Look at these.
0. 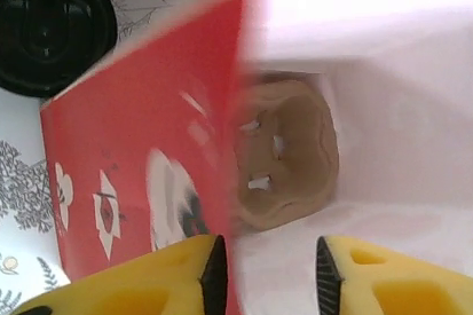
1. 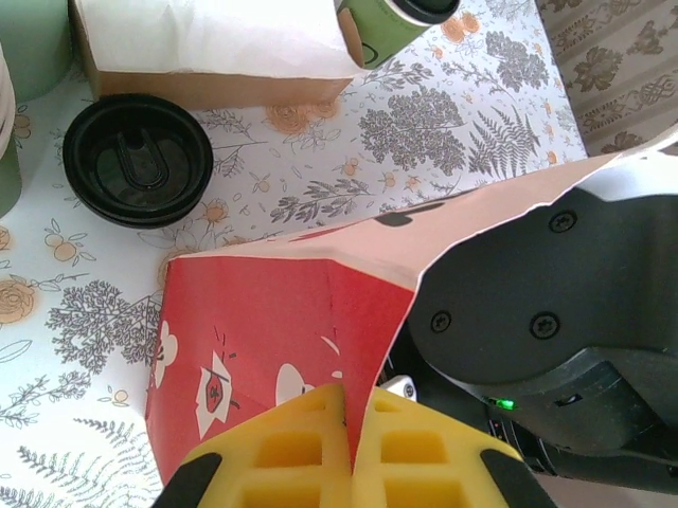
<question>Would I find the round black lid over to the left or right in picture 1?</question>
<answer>left</answer>
